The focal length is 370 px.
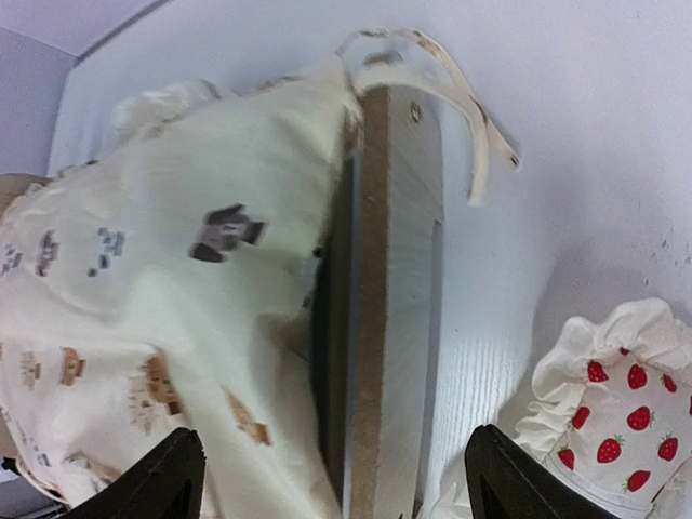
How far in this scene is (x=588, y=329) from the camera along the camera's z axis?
0.183 meters

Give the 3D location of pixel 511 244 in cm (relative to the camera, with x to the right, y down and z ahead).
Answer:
(13.1, -1.2, 26.0)

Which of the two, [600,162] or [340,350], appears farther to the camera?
[600,162]

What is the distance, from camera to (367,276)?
15.2 centimetres

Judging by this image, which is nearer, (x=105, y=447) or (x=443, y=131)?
(x=105, y=447)

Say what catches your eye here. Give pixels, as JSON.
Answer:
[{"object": "cushion tie strap", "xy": [466, 107]}]

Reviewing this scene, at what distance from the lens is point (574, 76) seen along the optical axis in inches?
9.35

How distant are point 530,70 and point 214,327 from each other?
0.301m

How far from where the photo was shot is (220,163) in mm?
156

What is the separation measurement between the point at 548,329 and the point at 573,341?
0.058 metres

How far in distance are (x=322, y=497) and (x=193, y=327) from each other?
9.2 cm

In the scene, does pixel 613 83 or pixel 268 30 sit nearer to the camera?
pixel 613 83

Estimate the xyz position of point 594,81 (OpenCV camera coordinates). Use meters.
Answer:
(0.210, -0.147, 0.231)

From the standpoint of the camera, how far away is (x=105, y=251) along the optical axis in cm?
16.2

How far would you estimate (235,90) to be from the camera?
378 mm

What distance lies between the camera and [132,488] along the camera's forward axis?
6.1 cm

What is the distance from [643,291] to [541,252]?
9.1cm

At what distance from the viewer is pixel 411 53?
0.297 metres
